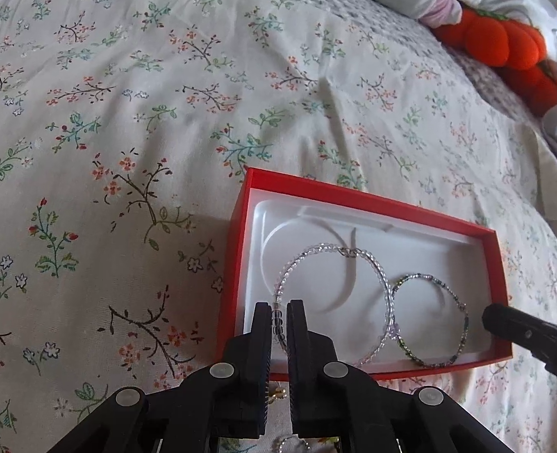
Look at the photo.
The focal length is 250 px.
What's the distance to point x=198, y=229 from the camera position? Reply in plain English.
The distance between the lens and point x=198, y=229 is 7.0 in.
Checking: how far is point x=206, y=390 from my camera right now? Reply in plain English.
From the lens, point x=206, y=390 is about 2.6 in away.
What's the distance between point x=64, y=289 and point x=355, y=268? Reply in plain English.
The Euclidean distance from point x=64, y=289 to point x=355, y=268 measures 6.3 in.
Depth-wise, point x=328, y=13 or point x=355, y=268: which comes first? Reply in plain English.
Of point x=355, y=268 and point x=328, y=13, the one nearer the lens is point x=355, y=268.
